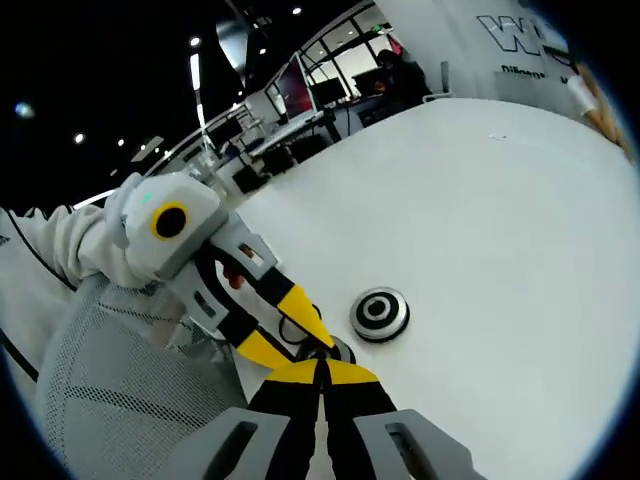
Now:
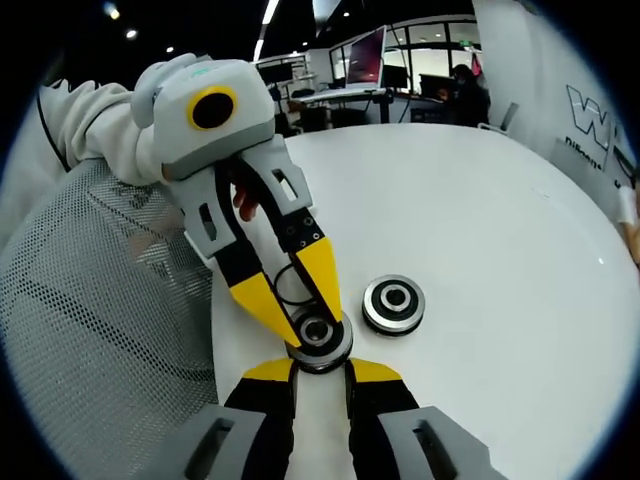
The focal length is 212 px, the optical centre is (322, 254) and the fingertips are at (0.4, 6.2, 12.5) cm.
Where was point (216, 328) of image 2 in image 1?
[245, 383]
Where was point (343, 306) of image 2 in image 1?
[333, 332]
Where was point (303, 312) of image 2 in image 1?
[303, 348]
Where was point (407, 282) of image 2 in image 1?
[384, 290]
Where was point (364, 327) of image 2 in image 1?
[360, 341]
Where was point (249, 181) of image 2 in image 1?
[225, 259]
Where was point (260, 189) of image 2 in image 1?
[234, 264]
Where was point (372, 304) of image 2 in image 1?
[359, 321]
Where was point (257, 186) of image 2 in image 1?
[231, 262]
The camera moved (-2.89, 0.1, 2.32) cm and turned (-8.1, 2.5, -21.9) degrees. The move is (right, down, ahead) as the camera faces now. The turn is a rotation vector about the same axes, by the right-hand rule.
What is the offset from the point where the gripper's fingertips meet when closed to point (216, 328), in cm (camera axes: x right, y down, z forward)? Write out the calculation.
Same point in image 1: (245, 383)
Lens distortion: too large to triangulate
Depth ≈ 14.6 cm
Right of the camera ≈ -8.4 cm
Down from the camera ≈ 5.9 cm
From the fingertips = (right, down, depth) - fingertips = (-8.4, 5.9, 14.6) - (0.4, 6.2, 12.5) = (-8.8, -0.3, 2.1) cm
Between the fingers? no
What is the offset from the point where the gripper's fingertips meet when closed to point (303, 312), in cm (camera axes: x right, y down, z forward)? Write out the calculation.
Same point in image 1: (303, 348)
Lens distortion: too large to triangulate
Depth ≈ 13.1 cm
Right of the camera = (x - centre x) × depth / focal length = (303 - 322) × 13.1 / 212 = -1.2 cm
Down from the camera = (y - centre y) × depth / focal length = (312 - 254) × 13.1 / 212 = 3.6 cm
From the fingertips = (right, down, depth) - fingertips = (-1.2, 3.6, 13.1) - (0.4, 6.2, 12.5) = (-1.6, -2.6, 0.6) cm
Between the fingers? no
